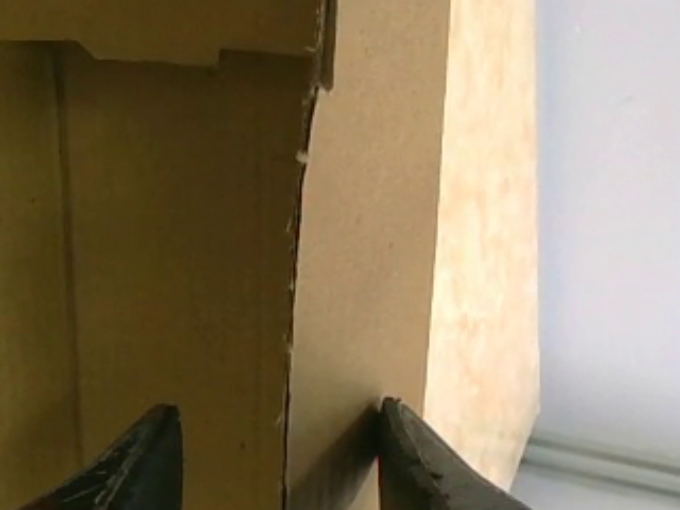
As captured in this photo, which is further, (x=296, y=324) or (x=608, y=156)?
(x=608, y=156)

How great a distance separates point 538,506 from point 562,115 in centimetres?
35.5

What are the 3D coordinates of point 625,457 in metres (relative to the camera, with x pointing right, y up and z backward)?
(0.261, -0.186, -0.763)

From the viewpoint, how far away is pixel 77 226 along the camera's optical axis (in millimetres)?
193

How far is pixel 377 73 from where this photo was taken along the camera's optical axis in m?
0.127

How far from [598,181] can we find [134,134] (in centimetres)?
51.1

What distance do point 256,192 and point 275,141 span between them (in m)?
0.012

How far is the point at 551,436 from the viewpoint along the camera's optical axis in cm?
79.2

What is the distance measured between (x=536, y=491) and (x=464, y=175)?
0.409 meters

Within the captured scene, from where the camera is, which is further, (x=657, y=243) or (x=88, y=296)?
(x=657, y=243)

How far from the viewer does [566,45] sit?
0.588m

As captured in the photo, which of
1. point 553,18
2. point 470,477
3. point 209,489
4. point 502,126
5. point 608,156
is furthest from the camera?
point 608,156

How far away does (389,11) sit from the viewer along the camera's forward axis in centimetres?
12.9

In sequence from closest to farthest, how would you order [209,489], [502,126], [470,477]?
1. [470,477]
2. [209,489]
3. [502,126]

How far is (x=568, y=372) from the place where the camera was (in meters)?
0.746

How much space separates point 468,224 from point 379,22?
36.9 cm

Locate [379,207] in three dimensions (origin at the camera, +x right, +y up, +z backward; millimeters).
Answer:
(6, 8, -136)

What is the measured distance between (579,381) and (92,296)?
0.621 m

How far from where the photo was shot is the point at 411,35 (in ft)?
0.450

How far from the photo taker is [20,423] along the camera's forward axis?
0.186 meters

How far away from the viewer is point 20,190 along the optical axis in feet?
0.591

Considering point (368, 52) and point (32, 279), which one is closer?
point (368, 52)

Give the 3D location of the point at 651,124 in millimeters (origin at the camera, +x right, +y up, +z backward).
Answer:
(215, 90, -593)
